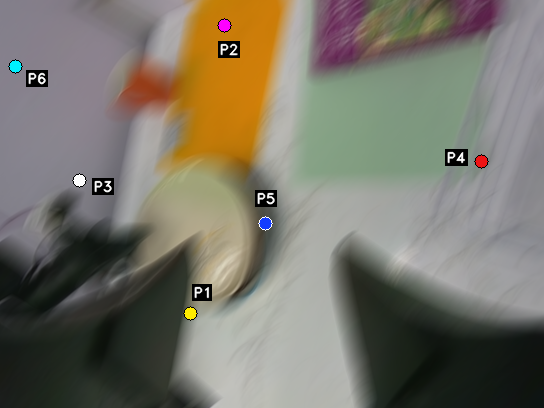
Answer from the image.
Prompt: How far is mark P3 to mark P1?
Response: 43.5cm

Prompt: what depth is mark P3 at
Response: 75.7cm

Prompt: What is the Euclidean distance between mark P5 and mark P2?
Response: 38.4cm

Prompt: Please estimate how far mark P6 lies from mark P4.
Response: 80.8cm

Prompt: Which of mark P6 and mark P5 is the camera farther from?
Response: mark P6

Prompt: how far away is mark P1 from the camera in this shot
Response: 55.6cm

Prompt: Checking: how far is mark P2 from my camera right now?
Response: 59.1cm

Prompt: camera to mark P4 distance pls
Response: 30.8cm

